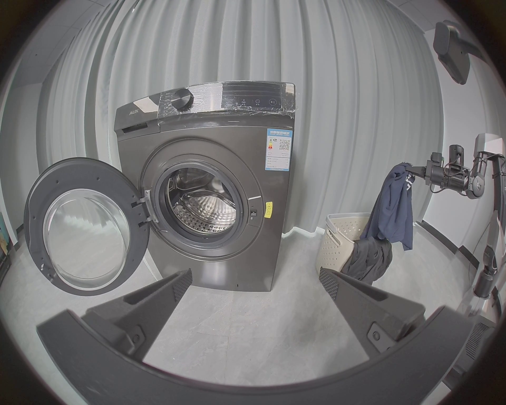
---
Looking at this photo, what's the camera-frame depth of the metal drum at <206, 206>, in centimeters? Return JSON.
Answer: {"value_cm": 74.0}
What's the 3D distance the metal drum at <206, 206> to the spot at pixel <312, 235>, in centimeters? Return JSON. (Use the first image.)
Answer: {"value_cm": 84.5}
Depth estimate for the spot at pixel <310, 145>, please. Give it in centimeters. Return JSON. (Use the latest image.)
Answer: {"value_cm": 86.5}
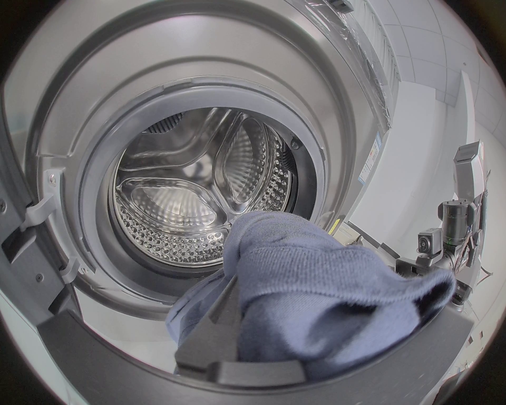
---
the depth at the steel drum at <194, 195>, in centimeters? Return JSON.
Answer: {"value_cm": 41.3}
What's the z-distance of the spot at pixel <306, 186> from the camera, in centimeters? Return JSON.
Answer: {"value_cm": 19.9}
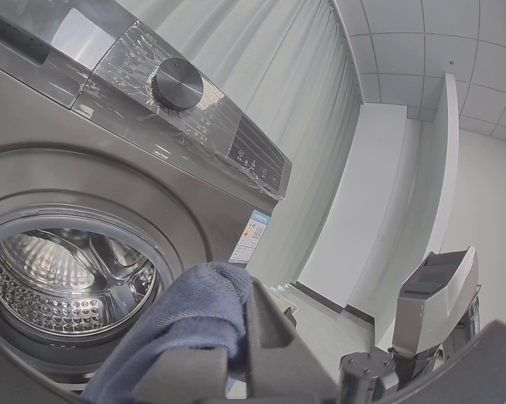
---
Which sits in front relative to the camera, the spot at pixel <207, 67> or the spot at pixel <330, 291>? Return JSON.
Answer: {"value": "spot at pixel <207, 67>"}
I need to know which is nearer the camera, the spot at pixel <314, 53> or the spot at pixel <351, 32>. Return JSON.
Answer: {"value": "spot at pixel <314, 53>"}
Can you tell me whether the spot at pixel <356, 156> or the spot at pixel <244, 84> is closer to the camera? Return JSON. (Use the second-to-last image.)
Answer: {"value": "spot at pixel <244, 84>"}
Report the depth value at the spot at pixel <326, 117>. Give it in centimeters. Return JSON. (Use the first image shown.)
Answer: {"value_cm": 73.0}
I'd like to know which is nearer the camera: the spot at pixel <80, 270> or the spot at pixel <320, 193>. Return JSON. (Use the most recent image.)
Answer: {"value": "spot at pixel <80, 270>"}
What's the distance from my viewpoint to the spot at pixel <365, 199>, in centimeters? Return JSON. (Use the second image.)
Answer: {"value_cm": 177.4}
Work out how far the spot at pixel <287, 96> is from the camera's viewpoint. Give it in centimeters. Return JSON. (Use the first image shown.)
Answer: {"value_cm": 28.2}
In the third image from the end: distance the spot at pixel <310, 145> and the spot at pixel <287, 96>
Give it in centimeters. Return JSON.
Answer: {"value_cm": 67.5}
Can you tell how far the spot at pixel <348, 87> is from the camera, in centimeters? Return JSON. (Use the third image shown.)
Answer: {"value_cm": 192.0}
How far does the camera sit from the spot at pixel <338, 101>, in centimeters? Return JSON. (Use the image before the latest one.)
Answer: {"value_cm": 12.7}
